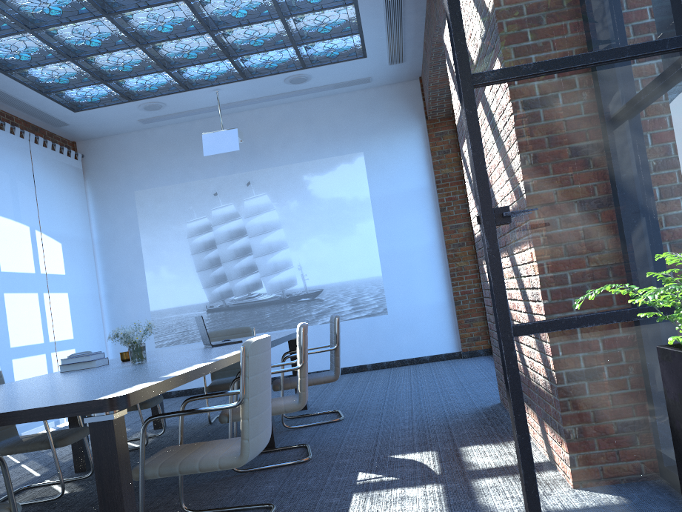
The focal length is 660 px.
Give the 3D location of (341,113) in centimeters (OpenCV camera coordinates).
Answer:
(1, -205, 952)

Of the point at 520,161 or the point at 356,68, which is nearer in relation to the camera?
the point at 520,161

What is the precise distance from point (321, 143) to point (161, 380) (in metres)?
7.06

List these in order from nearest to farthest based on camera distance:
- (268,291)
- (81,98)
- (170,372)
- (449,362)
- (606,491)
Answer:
(606,491)
(170,372)
(81,98)
(449,362)
(268,291)

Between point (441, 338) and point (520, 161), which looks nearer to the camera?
point (520, 161)

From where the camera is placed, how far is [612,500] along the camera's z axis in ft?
6.82

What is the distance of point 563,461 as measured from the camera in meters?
2.10

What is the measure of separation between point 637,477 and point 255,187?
26.3 ft

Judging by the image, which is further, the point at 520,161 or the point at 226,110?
the point at 226,110

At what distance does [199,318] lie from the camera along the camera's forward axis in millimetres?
5641

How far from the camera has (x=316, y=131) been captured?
955 cm

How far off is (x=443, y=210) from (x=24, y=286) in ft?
18.0

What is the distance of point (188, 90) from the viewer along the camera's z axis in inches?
334

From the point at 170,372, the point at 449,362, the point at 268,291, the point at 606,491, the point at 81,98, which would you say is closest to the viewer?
the point at 606,491

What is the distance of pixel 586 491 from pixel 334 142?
785 cm

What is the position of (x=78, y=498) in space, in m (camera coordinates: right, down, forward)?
(-1.74, 1.61, 4.30)

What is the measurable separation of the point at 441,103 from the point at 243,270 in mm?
3629

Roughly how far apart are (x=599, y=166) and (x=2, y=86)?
7234 mm

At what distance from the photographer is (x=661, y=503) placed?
81.2 inches

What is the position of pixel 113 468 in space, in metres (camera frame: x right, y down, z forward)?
(-0.86, 0.81, 2.46)

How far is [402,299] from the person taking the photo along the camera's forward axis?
30.5ft

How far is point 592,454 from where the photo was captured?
2.09 meters

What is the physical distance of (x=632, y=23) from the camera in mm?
2153
